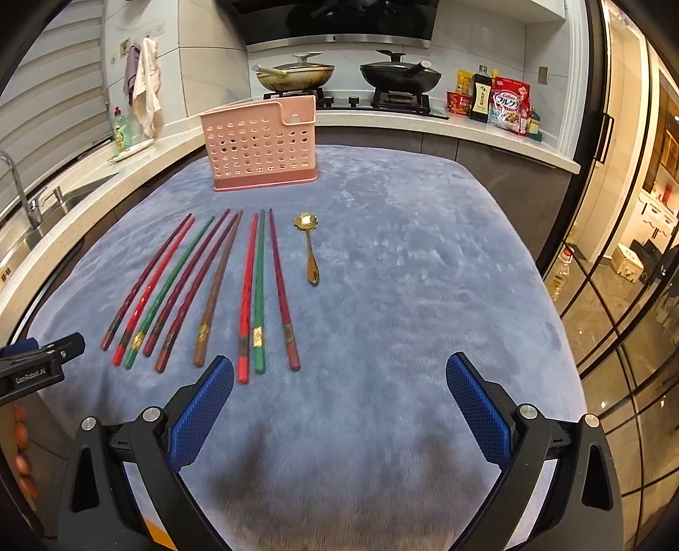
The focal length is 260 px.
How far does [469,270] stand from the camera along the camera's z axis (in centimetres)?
26.4

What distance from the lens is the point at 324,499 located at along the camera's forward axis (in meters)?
0.120

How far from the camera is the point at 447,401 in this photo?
0.544 ft

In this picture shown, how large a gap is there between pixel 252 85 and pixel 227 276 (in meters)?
1.377

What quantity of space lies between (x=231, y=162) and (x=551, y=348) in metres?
0.500

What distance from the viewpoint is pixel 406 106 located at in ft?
2.644

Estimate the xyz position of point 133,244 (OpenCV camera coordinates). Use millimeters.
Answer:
(-313, -60, 301)

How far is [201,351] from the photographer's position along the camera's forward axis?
0.187 m

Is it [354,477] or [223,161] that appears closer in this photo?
[354,477]

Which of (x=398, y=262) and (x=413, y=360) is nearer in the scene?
(x=413, y=360)

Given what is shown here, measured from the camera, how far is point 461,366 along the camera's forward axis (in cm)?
9.8

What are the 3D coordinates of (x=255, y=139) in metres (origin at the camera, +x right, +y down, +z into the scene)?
(-0.134, -0.227, 0.349)

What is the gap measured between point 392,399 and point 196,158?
0.814m

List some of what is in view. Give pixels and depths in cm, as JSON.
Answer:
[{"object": "pink holder", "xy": [261, 144], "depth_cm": 35.7}]

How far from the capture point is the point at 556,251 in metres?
0.904

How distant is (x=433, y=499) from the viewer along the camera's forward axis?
116 mm

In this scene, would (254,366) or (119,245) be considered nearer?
(254,366)

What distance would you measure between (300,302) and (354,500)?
0.167 metres
